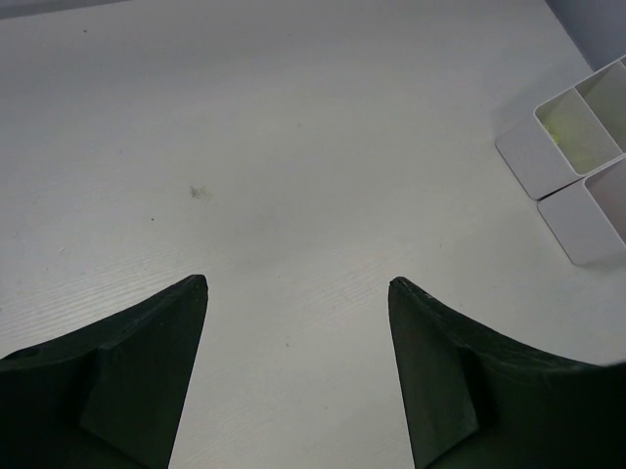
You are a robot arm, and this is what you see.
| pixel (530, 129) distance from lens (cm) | 43.6 |
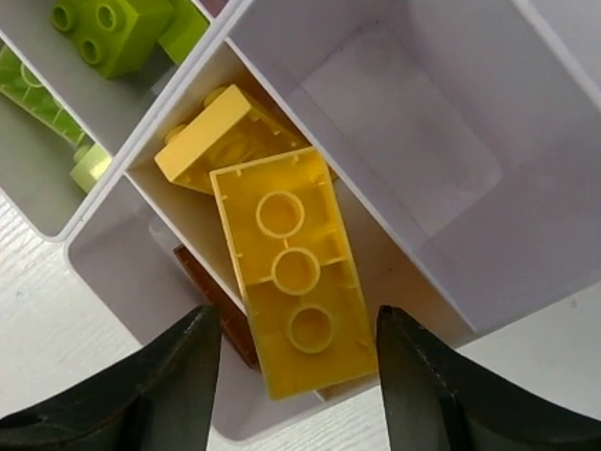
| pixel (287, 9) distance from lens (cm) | 14.1 |
